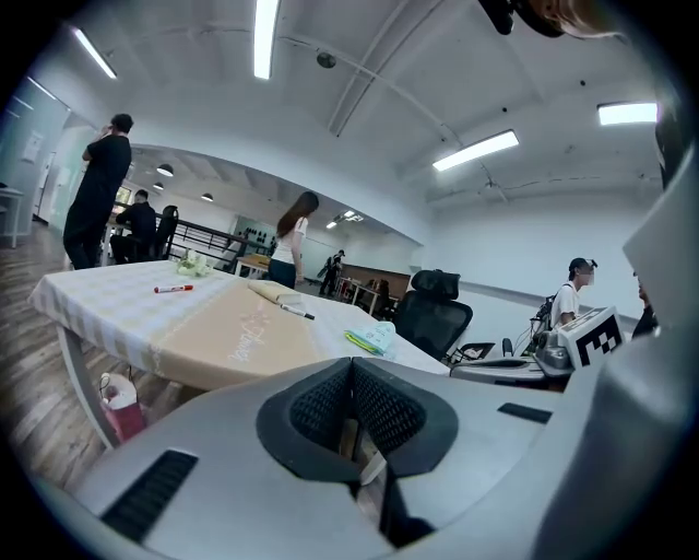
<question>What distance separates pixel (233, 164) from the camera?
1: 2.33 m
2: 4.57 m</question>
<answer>1</answer>
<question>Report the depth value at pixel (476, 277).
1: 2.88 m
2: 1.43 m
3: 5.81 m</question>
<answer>1</answer>
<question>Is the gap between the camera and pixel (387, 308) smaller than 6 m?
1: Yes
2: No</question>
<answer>1</answer>
